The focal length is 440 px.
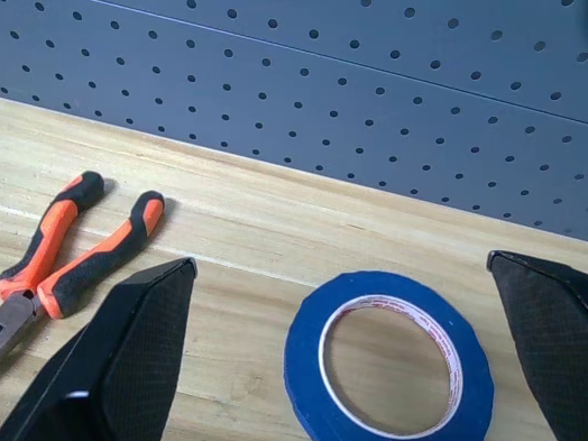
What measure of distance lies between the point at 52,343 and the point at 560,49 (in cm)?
29.4

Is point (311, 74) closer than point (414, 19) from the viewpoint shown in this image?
No

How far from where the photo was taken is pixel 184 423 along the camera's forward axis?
0.656ft

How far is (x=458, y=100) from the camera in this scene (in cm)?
26.0

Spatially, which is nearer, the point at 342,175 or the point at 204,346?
the point at 204,346

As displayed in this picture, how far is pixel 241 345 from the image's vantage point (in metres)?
0.23

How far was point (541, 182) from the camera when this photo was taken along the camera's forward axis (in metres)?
0.29

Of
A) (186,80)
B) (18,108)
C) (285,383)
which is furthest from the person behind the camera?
(18,108)

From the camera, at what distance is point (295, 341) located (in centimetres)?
22.7

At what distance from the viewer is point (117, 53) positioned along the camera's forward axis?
28.3 cm

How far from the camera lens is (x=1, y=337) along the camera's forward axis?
0.20 metres

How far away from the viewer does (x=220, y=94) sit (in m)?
0.29

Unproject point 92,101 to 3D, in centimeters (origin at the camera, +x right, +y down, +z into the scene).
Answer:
(-14.2, -8.4, 31.5)

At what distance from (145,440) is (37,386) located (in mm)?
20

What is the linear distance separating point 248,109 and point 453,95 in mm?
128

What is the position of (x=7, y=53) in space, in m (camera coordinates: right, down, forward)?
(-0.193, -0.113, 0.300)

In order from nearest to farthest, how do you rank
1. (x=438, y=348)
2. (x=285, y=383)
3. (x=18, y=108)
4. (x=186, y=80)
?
(x=285, y=383) → (x=438, y=348) → (x=186, y=80) → (x=18, y=108)

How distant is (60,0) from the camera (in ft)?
0.87

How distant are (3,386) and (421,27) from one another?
26.7cm

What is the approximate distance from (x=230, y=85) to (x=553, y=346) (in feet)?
0.81

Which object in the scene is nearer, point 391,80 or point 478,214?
point 391,80

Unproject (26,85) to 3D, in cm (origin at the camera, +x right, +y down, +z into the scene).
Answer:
(-19.1, -9.6, 31.7)

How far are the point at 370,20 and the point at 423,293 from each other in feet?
0.51
